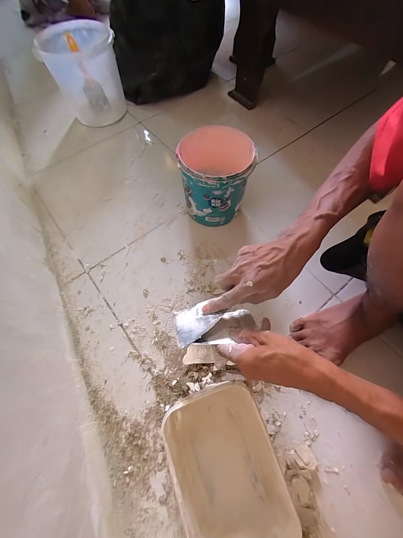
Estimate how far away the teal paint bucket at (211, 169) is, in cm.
50.8
